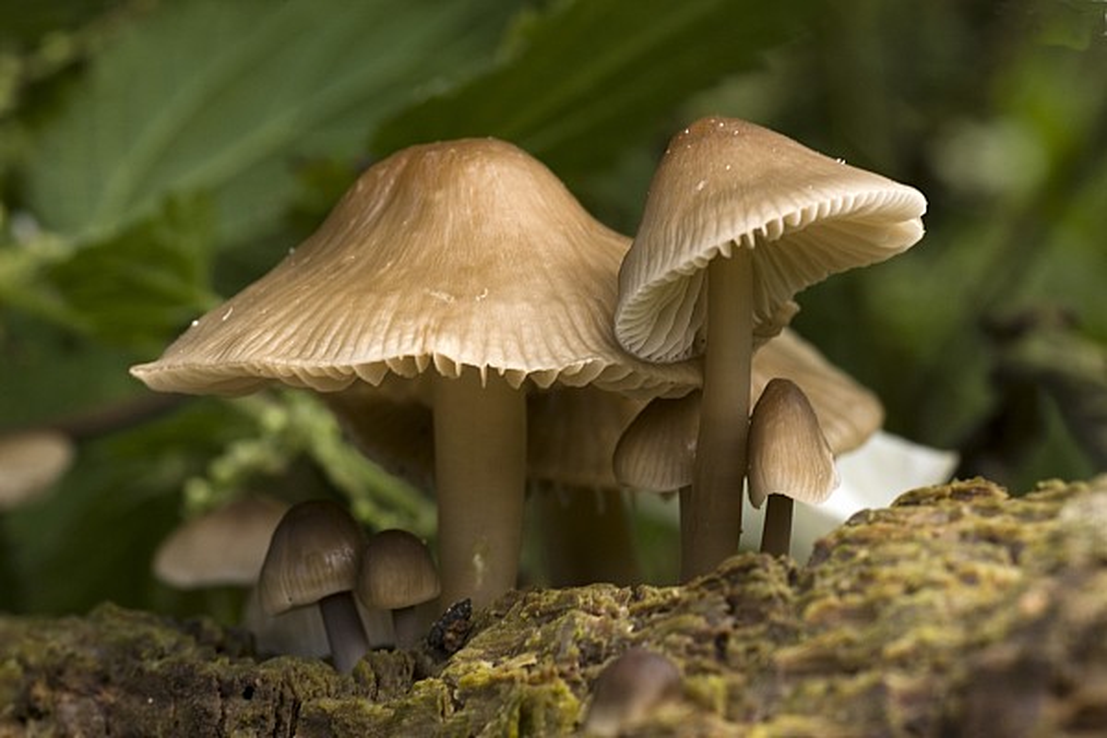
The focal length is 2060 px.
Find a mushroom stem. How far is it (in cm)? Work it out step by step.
Location: (722, 417)
Edges: (703, 572), (737, 244)
Size in the image = sqrt((737 - 703)^2 + (572 - 244)^2) = 330 px
Actual size ≈ 2.6 cm
Depth = focal length * actual size / size in the image = 2060 * 2.6 / 330 = 16.2 cm
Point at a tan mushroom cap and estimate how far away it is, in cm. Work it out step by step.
Location: (430, 288)
Edges: (137, 366), (624, 249)
Size in the image = sqrt((624 - 137)^2 + (366 - 249)^2) = 501 px
Actual size ≈ 4.0 cm
Depth = focal length * actual size / size in the image = 2060 * 4.0 / 501 = 16.4 cm
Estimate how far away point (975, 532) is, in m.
0.137
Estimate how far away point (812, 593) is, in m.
0.136
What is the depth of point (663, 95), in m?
0.237
